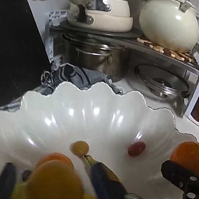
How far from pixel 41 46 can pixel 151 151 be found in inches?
11.55

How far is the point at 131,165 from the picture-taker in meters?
0.23

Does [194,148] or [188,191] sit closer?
[188,191]

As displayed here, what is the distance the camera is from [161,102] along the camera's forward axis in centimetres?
41.6

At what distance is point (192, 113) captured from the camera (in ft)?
1.28

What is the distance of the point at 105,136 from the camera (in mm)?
268

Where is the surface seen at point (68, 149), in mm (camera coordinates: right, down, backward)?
(-45, 75, -236)

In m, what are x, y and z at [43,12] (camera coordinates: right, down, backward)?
(-0.124, -0.226, -0.365)

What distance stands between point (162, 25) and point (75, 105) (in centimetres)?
26.6

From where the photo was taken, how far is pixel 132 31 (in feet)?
1.35

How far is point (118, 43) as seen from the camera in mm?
356

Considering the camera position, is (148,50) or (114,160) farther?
(148,50)

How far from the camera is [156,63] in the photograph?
0.50 m

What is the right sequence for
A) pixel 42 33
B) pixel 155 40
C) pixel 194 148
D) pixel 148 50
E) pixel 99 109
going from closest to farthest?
pixel 194 148
pixel 99 109
pixel 148 50
pixel 155 40
pixel 42 33

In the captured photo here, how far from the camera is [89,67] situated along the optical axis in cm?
40.1

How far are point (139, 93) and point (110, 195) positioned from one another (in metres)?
0.22

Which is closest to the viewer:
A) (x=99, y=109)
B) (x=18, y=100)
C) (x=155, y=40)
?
(x=99, y=109)

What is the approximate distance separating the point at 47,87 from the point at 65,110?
0.13 m

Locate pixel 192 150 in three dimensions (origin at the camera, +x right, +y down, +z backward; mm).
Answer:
(100, 46, -146)

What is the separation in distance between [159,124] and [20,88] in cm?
27.4

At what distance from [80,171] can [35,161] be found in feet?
0.21

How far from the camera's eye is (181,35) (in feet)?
1.07

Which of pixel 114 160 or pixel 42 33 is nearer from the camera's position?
pixel 114 160
